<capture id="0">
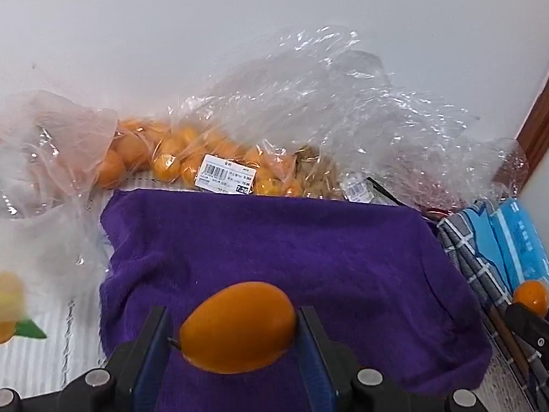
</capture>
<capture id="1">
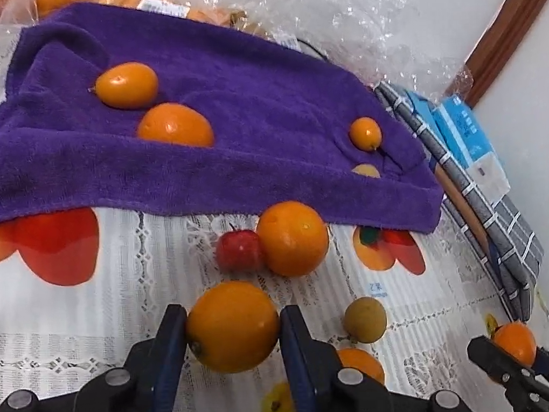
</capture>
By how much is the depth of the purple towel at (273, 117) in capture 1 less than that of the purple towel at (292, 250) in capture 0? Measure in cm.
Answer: 5.5 cm
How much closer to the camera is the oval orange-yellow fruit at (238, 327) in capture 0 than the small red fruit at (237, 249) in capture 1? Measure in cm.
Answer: 5.1 cm
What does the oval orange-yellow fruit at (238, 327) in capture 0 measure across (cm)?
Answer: 4.2 cm
